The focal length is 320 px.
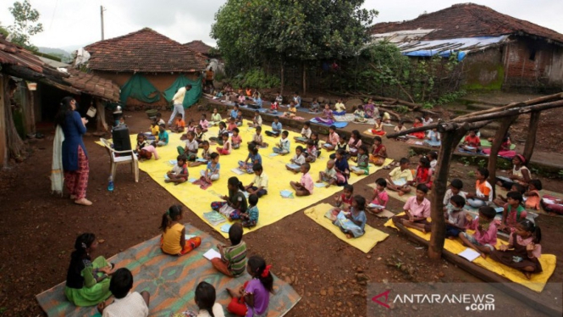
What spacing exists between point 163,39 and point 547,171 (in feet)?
62.5

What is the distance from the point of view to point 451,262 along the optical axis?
5.00 meters

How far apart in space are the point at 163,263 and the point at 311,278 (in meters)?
2.15

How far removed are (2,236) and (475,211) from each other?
850 cm

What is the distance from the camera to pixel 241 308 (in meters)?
3.74

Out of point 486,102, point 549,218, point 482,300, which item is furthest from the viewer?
point 486,102

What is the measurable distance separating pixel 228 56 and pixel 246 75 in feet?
11.9

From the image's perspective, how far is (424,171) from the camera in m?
7.71

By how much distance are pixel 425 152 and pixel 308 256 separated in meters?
6.85

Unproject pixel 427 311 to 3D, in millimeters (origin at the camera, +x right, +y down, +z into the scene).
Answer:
(1850, 1942, 4121)

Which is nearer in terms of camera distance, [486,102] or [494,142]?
[494,142]

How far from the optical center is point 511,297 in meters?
4.29

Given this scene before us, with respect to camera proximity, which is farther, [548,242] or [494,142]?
[494,142]

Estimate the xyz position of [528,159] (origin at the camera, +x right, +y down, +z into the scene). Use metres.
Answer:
(5.96, 0.03, 7.82)

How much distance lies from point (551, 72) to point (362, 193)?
56.5ft

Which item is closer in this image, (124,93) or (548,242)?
(548,242)

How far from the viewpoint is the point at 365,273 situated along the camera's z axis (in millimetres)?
4805

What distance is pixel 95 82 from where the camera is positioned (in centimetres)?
1327

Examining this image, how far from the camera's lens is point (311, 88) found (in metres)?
19.2

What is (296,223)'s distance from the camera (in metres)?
6.17

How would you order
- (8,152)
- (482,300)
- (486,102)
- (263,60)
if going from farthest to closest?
(263,60) → (486,102) → (8,152) → (482,300)

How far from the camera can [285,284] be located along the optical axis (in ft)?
14.6

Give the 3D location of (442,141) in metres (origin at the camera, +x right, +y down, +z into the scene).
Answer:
(2.35, -0.24, 4.73)
